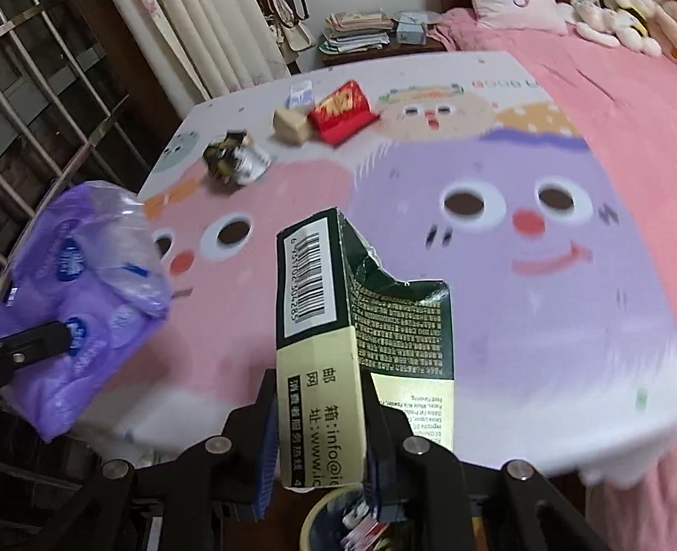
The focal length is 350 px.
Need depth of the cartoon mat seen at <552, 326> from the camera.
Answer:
Approximately 24.3 centimeters.
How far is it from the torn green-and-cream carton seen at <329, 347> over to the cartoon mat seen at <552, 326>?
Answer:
Roughly 22.5 centimeters.
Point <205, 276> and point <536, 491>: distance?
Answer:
Approximately 36.5 centimeters.
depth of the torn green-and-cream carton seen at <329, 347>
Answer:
I'd say 10.6 centimeters.
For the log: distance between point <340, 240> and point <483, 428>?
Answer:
They're about 18.4 centimeters apart.
